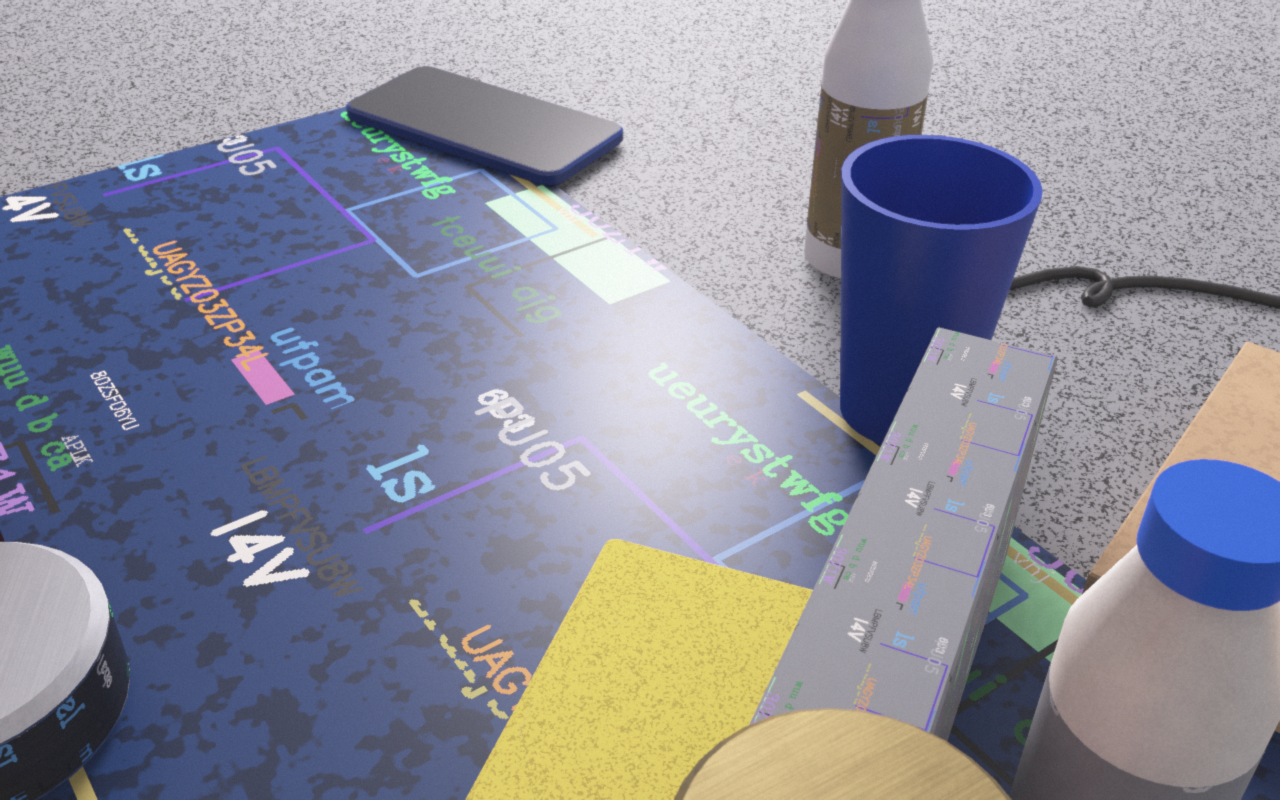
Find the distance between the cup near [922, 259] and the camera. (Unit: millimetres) 428
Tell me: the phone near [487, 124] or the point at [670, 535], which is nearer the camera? point at [670, 535]
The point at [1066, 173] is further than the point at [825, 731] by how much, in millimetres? 441
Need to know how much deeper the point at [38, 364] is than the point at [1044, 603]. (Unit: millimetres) 97
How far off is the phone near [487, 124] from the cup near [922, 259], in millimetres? 324
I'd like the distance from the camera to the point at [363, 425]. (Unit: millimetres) 495
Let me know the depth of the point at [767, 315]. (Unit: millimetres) 563
